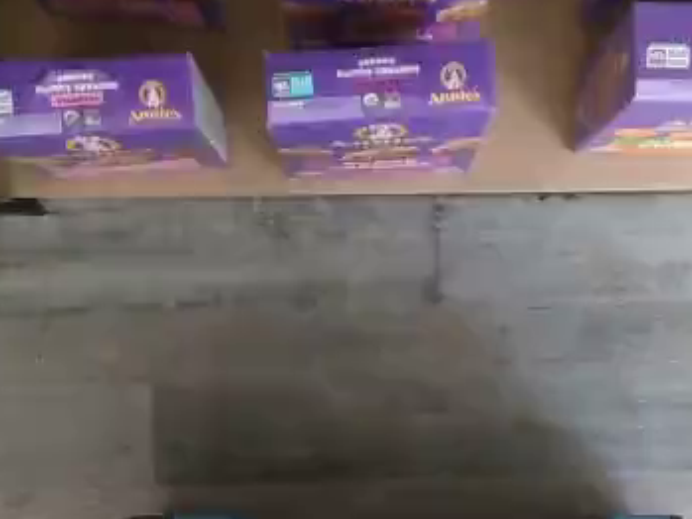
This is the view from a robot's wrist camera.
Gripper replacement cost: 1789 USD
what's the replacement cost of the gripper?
1789 USD
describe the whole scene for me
Several purple Annie's boxes sit on a tan surface along the top of the view. Below them is a grey wood-look floor with a dark shadow across it. The picture is a bit blurry.
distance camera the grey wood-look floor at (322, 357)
Measured from the camera, the grey wood-look floor at (322, 357) is 100.2 centimeters away.
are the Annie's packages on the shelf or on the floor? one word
Shelf
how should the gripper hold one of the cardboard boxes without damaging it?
Gently, by opposite sides
